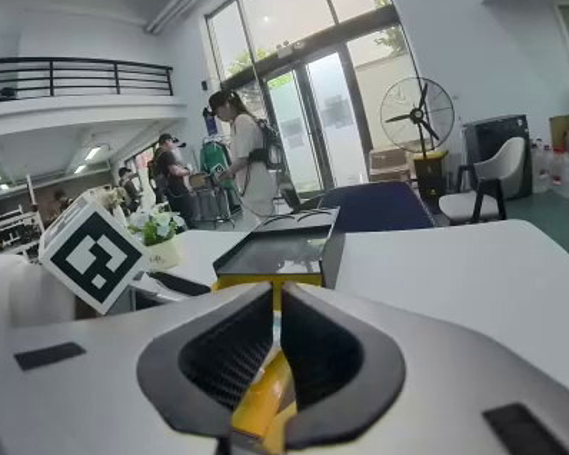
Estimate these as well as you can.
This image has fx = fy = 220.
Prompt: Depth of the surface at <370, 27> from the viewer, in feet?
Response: 7.1 feet.

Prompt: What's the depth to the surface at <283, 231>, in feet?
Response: 1.5 feet.

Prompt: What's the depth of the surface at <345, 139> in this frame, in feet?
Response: 10.3 feet.

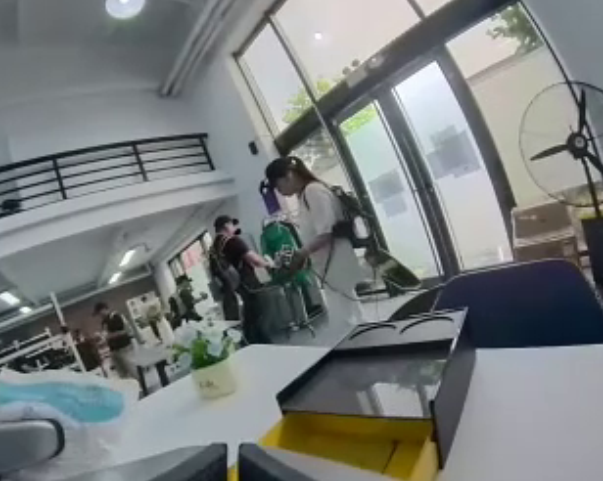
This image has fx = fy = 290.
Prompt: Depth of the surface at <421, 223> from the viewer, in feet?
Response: 11.4 feet.

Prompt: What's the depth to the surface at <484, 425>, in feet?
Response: 0.9 feet.

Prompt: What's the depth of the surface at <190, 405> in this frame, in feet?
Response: 1.9 feet.

